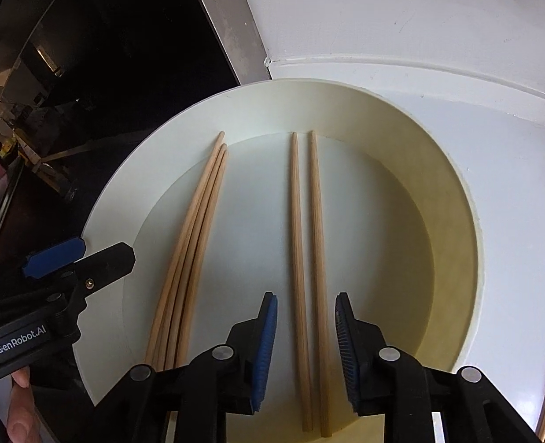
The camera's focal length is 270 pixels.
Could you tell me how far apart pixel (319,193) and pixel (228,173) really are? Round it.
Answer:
9cm
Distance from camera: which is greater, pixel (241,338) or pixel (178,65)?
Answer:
pixel (178,65)
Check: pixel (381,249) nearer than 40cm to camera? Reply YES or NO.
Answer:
YES
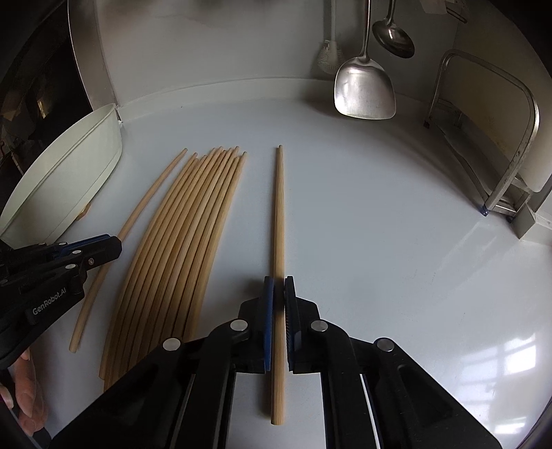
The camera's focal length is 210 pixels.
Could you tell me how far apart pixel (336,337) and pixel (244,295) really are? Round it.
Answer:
7cm
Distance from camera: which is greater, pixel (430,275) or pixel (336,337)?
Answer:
pixel (430,275)
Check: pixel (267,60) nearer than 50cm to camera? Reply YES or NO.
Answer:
YES
